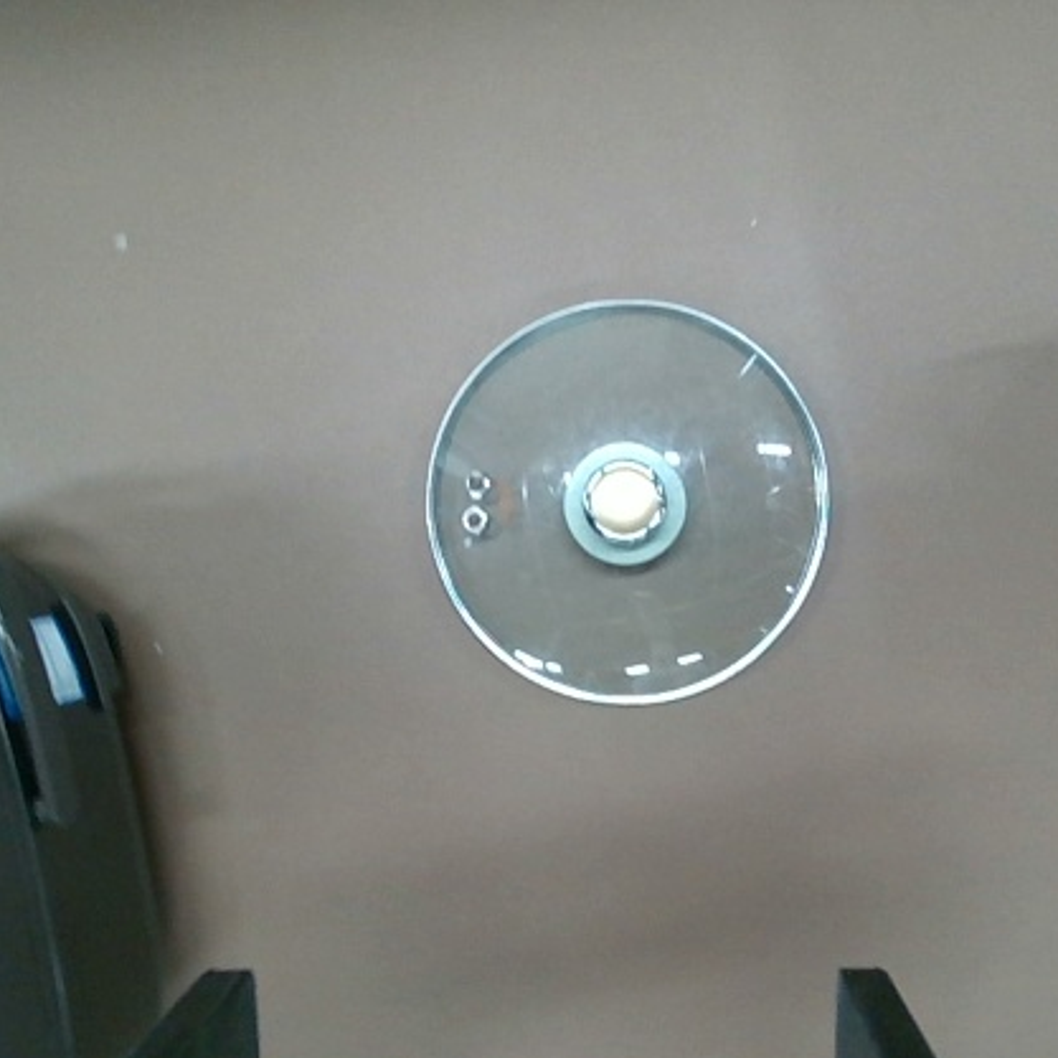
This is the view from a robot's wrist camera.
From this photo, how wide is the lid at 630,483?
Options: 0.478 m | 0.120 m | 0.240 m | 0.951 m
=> 0.240 m
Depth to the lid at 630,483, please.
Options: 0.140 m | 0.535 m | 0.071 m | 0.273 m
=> 0.535 m
